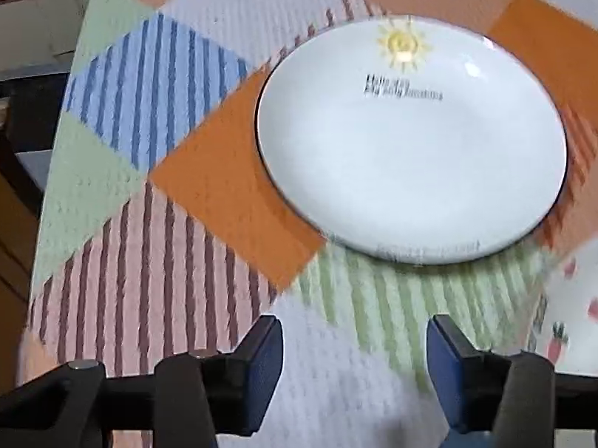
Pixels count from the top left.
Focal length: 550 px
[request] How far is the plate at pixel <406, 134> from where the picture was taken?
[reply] ~14.6 inches
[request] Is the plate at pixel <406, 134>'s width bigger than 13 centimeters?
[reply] Yes
